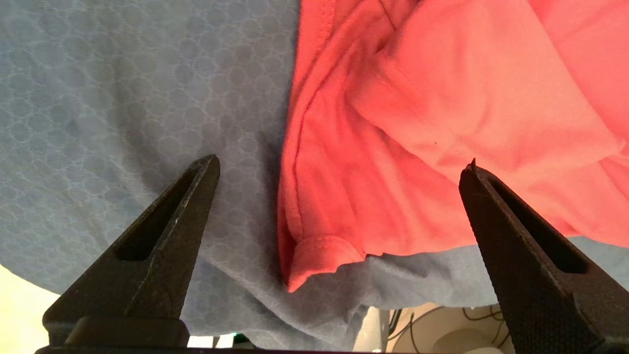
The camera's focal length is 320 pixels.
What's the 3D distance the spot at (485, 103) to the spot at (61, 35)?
about 17.3 centimetres
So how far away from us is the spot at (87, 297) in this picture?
about 6.8 centimetres
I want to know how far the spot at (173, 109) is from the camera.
about 12.5 centimetres
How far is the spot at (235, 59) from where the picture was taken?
about 12.5 centimetres
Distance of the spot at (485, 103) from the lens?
about 14.7 centimetres
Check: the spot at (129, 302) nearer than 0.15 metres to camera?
yes
